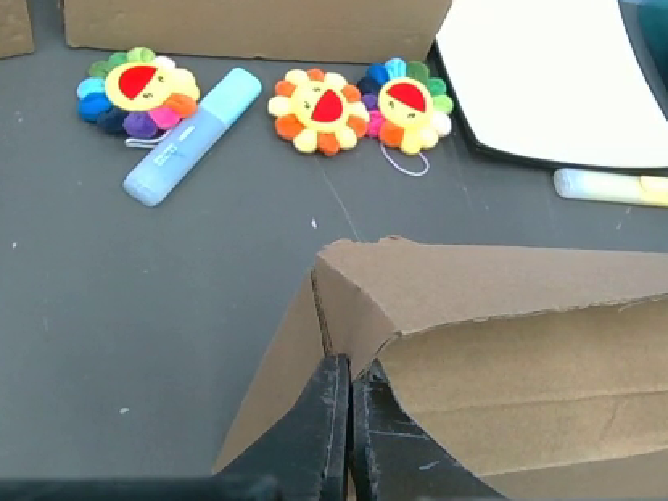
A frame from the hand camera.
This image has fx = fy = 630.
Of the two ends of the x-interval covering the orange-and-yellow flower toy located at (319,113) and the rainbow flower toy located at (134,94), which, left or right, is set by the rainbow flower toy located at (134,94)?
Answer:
left
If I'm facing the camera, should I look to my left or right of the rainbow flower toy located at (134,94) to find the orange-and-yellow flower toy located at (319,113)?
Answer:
left
